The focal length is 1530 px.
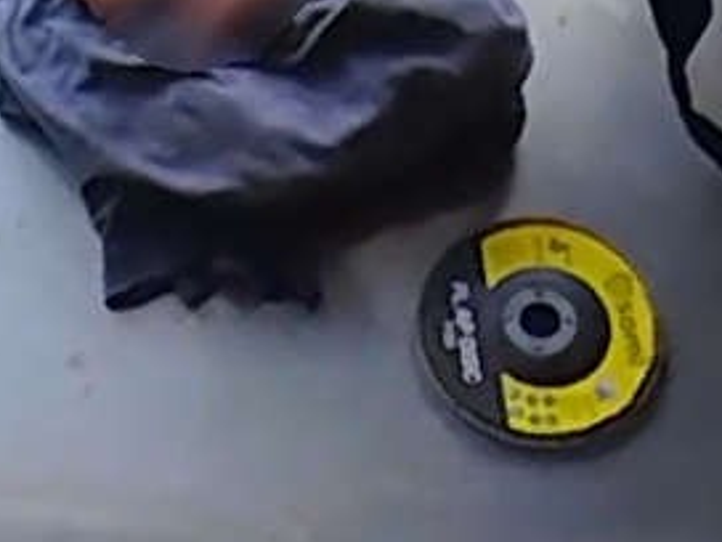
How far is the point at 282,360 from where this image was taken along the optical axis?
0.607 m

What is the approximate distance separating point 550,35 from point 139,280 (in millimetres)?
214

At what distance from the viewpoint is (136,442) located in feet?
1.943

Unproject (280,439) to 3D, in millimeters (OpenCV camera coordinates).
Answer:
(-31, 65, 595)

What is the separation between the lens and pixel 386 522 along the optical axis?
22.81 inches

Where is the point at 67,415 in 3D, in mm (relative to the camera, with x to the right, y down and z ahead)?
(-114, 56, 595)

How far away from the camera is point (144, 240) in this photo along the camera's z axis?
0.609 m

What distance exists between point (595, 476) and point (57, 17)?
11.27 inches

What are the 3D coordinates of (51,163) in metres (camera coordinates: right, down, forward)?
(-0.131, -0.045, 0.639)

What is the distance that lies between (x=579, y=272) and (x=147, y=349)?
174 millimetres

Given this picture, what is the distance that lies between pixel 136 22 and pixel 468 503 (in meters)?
0.232

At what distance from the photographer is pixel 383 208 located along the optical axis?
616 mm

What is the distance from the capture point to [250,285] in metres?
0.609

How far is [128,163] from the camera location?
60.2 centimetres

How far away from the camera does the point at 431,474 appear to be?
0.586m

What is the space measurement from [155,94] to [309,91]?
0.062 meters

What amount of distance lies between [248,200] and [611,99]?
0.166m

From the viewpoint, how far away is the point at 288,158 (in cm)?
59.9
